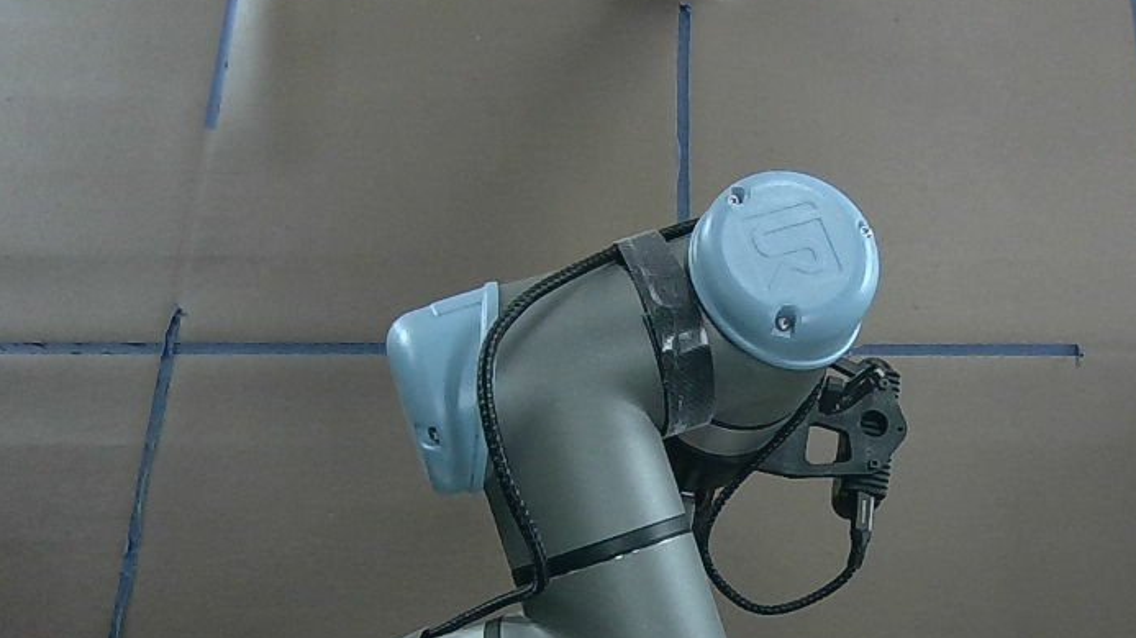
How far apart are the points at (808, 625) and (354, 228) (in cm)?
48.9
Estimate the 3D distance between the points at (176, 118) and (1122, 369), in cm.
80.9
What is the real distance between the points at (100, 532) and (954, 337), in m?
0.661
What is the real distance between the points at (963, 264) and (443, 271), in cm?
42.0
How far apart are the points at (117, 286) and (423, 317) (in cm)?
60.9
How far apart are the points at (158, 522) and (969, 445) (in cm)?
60.9
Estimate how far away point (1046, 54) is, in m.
1.002
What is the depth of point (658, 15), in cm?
101.7
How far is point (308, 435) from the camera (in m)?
0.869
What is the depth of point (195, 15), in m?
1.011
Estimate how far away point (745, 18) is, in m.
1.017
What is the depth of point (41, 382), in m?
0.888
